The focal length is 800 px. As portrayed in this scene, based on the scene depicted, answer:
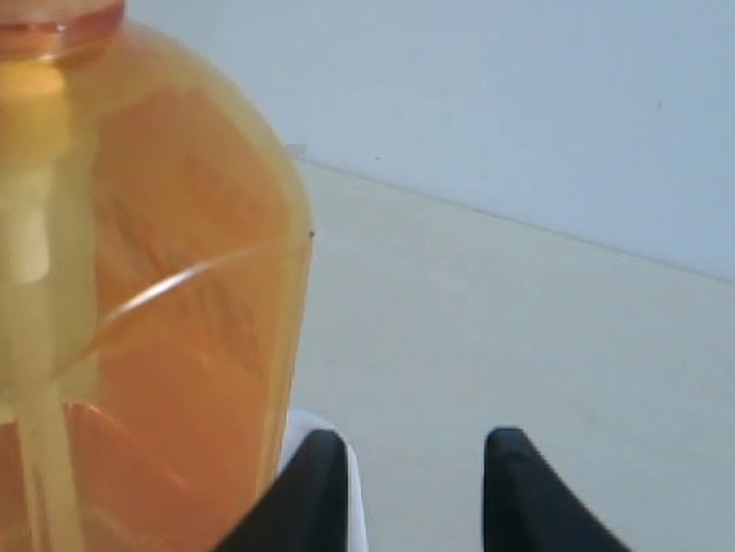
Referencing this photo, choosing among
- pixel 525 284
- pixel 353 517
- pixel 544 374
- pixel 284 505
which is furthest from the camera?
pixel 525 284

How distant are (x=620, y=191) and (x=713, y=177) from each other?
0.05m

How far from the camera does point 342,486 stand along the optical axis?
0.324 ft

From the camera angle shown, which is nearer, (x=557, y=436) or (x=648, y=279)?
(x=557, y=436)

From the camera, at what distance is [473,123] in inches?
18.86

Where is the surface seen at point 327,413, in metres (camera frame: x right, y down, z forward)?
(-0.018, 0.062, 0.360)

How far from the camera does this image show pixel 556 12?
425 millimetres

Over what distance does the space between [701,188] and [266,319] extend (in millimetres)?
267

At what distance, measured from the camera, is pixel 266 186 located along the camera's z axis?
1.586 feet

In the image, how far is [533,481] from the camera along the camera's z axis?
9.7cm

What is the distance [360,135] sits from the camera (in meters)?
0.51

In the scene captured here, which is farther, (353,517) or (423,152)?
(423,152)

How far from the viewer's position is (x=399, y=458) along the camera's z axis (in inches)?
13.59

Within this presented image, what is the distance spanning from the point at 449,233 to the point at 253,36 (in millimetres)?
167

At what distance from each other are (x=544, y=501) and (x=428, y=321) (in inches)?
12.92

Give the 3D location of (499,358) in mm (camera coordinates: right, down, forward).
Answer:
(68, 42, 406)

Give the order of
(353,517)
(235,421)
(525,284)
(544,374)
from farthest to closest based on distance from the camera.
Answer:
(525,284), (544,374), (235,421), (353,517)

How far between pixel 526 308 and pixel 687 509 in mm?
138

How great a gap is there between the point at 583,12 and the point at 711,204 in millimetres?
143

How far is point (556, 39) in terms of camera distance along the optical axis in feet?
1.43

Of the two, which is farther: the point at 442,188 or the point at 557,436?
the point at 442,188

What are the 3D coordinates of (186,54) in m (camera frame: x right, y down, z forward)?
(-0.111, -0.138, 0.506)

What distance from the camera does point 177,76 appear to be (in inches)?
19.82
